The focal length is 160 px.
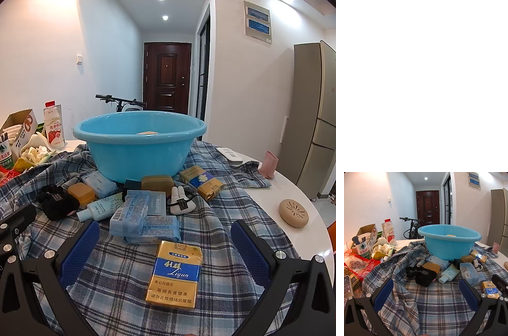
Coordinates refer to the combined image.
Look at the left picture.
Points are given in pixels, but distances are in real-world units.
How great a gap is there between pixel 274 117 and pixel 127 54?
2485 mm

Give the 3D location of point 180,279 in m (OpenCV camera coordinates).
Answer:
(0.015, 0.123, 0.143)

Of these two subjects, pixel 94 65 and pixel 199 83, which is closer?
pixel 94 65

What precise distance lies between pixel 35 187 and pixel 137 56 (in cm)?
361.6

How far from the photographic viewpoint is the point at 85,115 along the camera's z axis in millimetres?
1391

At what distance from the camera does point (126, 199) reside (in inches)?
8.94

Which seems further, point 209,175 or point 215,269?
point 209,175

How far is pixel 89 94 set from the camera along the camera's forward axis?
139.0cm

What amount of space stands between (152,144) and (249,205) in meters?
0.220

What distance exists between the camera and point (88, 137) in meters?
0.231

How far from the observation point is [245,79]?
127.5 cm

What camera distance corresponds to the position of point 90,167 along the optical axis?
15.17 inches

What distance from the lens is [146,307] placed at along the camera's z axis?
0.125 m

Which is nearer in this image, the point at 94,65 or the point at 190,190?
the point at 190,190

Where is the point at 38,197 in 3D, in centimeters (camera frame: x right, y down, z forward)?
(-23.9, 5.1, 21.7)

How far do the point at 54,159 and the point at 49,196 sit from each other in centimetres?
17.3

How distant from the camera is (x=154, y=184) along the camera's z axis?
28.7cm
